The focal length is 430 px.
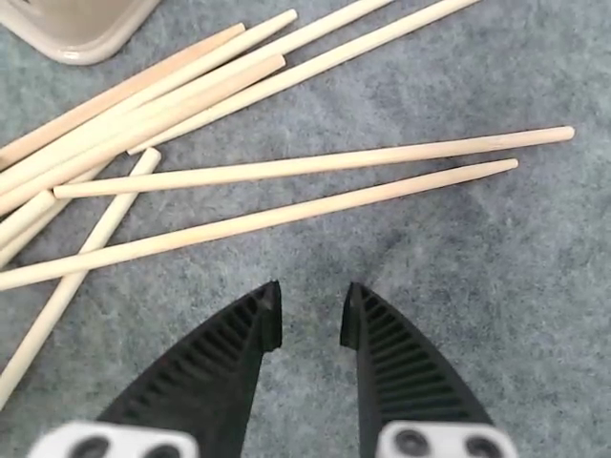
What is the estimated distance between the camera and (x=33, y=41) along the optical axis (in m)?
0.147

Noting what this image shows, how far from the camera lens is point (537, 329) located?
0.540 ft

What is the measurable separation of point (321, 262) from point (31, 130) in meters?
0.111

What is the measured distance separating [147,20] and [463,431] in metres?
0.160

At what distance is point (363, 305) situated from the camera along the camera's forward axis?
0.397 feet

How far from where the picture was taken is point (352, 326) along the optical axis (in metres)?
0.121

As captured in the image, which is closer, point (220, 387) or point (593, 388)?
point (220, 387)

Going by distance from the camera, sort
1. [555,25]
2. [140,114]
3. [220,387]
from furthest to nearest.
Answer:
[555,25], [140,114], [220,387]

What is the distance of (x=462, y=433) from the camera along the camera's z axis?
76mm

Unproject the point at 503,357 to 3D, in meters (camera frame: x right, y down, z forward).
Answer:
(0.075, 0.049, 0.162)

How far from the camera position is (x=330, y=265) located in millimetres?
158

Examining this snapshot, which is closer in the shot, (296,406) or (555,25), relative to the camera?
(296,406)

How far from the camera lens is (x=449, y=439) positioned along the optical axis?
0.245 feet

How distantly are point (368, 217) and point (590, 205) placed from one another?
9.0cm

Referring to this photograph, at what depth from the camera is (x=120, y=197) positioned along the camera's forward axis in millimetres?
149

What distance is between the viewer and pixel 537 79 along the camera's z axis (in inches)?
6.90

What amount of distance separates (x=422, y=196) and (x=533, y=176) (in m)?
0.046

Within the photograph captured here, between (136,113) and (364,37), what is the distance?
88 millimetres

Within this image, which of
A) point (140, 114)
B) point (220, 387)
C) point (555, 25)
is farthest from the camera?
point (555, 25)

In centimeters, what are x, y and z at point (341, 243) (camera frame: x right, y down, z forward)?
(1.5, 0.7, 16.0)

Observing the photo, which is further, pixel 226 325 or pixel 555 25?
pixel 555 25

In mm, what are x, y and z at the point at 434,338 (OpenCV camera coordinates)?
(49, 42, 160)
